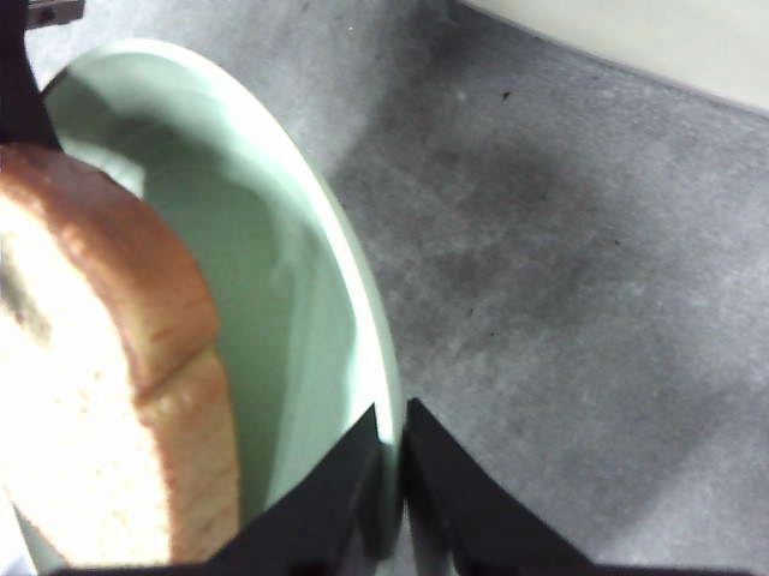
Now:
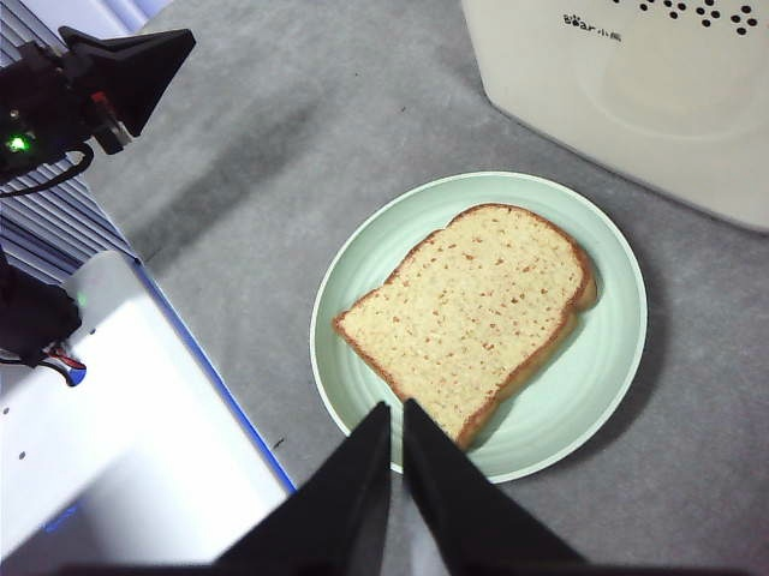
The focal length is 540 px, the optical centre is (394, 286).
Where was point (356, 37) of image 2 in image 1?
out of view
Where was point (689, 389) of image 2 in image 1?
[753, 440]
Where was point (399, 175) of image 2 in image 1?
[308, 114]
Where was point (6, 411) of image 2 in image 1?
out of view
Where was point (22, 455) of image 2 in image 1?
out of view
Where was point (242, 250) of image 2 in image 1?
hidden
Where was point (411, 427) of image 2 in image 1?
on the gripper
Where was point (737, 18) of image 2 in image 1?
out of view
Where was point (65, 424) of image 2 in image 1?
out of view
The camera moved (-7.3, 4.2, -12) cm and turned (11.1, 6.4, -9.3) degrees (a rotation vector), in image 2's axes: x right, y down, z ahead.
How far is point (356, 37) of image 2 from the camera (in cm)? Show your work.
In image 1: out of view, so can't triangulate
Depth by eye ≈ 51.7 cm
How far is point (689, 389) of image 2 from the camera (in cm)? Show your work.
In image 1: (753, 440)
Lens distortion: small
Corrected for the turn = (753, 440) rotated by (-11.1, -6.4, 9.3) degrees = (660, 601)
Disparity in y = 601 - 389 = 212 px
Pixels from centre = 601 - 286 = 315 px
Depth = (focal length · move down - pixels from centre · move ahead) / disparity = (540 · 4.2 - 315 · (-12)) / 212 = (2268 - (-3780)) / 212 = 6048 / 212 = 28.5 cm
